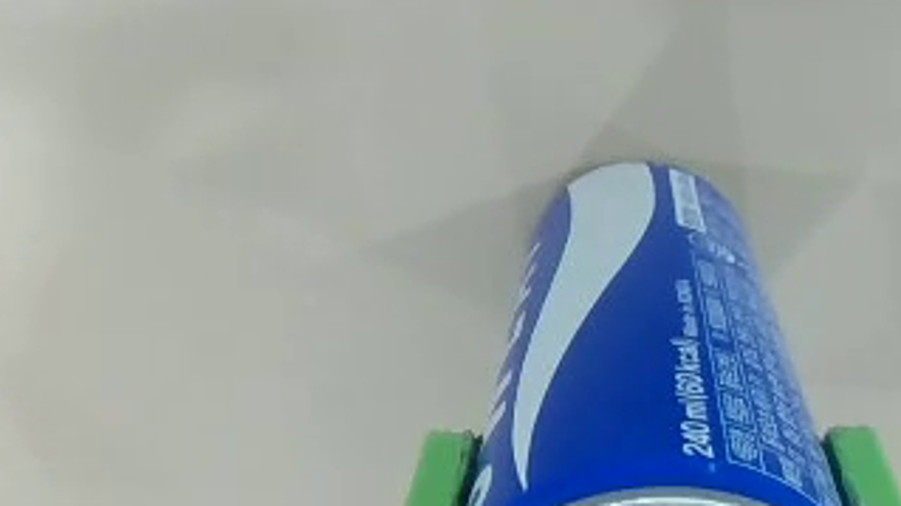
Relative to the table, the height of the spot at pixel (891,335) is 0.0 centimeters.
